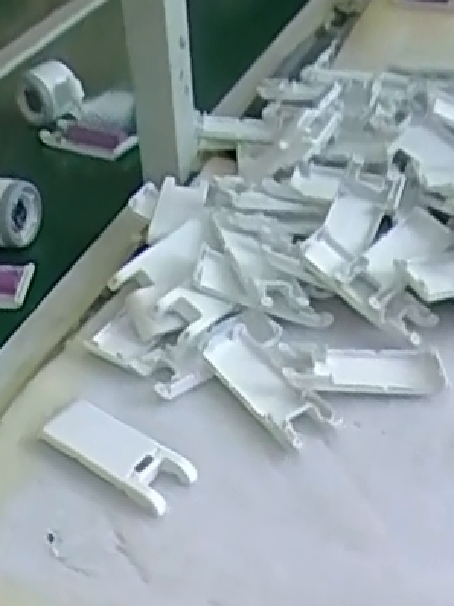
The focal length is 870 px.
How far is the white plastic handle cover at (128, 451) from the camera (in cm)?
53.3
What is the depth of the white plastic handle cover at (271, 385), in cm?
57.2
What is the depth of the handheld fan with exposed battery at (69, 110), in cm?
90.6
